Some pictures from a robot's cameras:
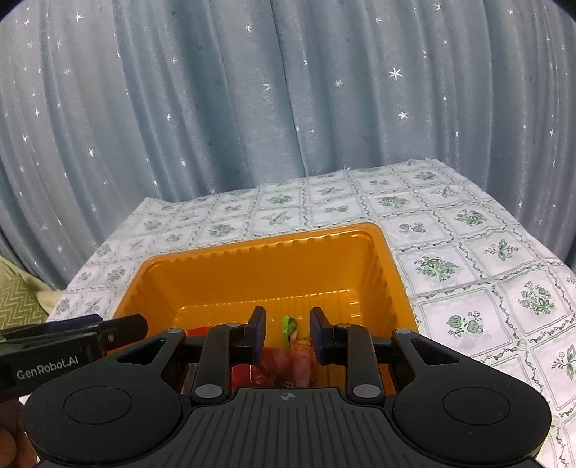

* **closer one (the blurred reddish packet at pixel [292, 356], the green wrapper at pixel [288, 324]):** The blurred reddish packet.
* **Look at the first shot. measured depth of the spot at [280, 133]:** 562 millimetres.
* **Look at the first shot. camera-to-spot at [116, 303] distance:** 344 millimetres.
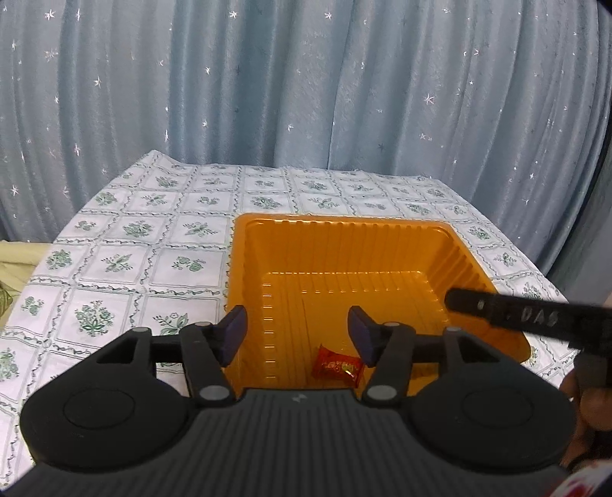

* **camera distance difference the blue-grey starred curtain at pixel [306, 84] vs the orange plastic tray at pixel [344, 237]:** 229 millimetres.
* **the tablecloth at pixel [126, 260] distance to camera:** 319 millimetres.
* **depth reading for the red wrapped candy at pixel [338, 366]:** 225 millimetres.
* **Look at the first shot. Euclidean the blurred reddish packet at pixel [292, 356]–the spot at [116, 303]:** 298 millimetres.
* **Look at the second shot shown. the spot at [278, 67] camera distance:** 571 millimetres.
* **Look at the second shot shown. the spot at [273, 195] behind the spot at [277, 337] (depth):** 249 millimetres.
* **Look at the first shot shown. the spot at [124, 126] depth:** 556 millimetres.
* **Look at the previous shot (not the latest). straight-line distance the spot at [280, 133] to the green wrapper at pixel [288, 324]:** 459 millimetres.
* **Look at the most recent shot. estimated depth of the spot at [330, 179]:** 614 millimetres.
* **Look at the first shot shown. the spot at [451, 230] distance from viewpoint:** 328 millimetres.
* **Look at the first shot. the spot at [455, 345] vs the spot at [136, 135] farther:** The spot at [136, 135].
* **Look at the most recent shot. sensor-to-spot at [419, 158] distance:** 704 millimetres.
